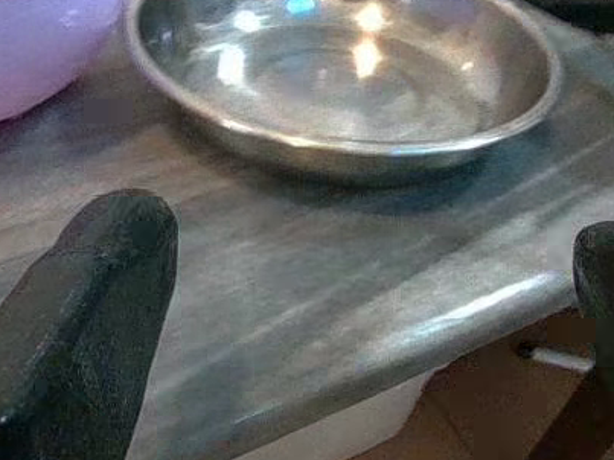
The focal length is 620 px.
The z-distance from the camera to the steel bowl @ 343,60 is 25.2 cm.
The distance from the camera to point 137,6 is 21.4 cm.
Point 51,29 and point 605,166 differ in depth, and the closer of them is point 51,29.
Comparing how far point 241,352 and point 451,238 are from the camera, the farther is point 451,238.
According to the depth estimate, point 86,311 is 6.7 cm from the camera.
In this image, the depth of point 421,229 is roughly 19.0 cm.
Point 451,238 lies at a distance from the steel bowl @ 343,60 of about 10.0 cm.
